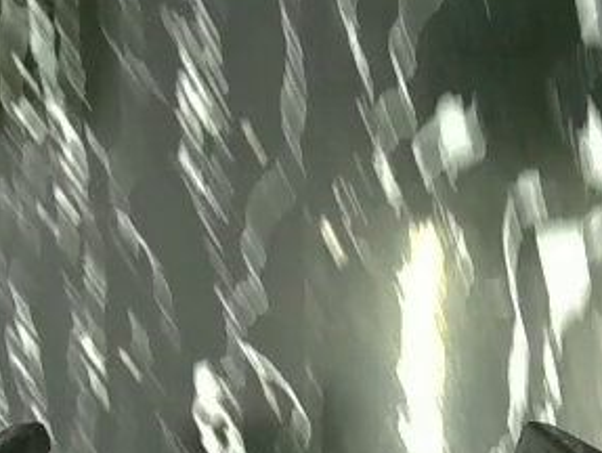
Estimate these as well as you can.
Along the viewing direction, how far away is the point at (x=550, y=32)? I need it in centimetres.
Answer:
20.6cm from the camera.
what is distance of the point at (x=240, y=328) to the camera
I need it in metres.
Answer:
That's 0.297m.
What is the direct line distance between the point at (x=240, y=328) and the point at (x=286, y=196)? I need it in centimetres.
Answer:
About 5.4cm, straight-line.
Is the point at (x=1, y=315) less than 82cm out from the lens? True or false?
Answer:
true
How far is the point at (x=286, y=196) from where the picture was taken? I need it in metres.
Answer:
The depth is 0.275m.
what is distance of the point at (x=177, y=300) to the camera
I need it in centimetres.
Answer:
32.3cm or so.
